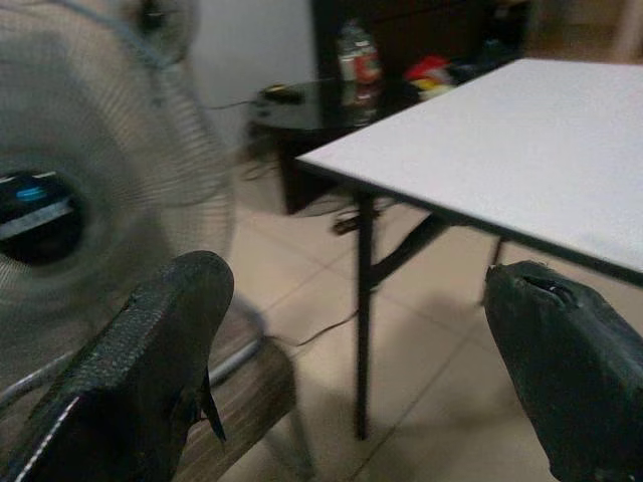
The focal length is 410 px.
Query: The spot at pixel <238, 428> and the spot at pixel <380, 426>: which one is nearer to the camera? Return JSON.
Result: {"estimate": "spot at pixel <238, 428>"}
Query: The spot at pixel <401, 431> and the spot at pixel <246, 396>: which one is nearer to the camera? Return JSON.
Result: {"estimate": "spot at pixel <246, 396>"}
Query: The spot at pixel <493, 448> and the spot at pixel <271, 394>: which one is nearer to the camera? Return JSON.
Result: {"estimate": "spot at pixel <271, 394>"}
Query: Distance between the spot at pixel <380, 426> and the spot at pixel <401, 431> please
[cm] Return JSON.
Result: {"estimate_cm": 4.6}
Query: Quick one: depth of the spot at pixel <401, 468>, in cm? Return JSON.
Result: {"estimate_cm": 82.4}
